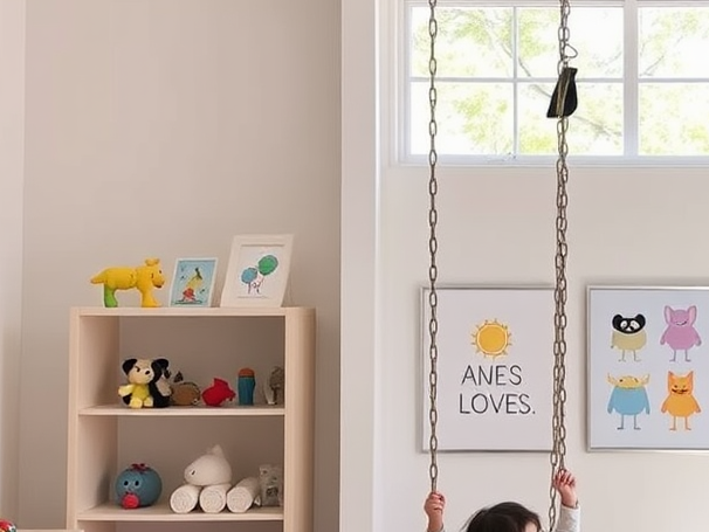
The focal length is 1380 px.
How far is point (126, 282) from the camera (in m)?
4.828
